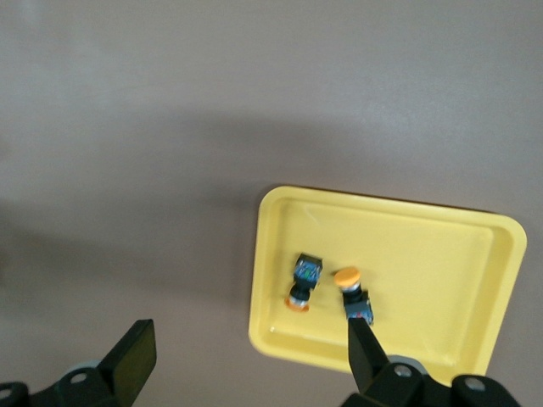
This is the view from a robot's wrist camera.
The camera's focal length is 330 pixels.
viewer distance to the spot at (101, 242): 53.9 centimeters
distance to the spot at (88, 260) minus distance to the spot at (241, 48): 12.7 centimeters
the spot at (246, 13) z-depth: 41.4 centimeters
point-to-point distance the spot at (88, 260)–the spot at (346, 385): 47.3 centimeters
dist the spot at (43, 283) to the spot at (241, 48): 53.0 centimeters
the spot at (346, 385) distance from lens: 52.0 centimeters
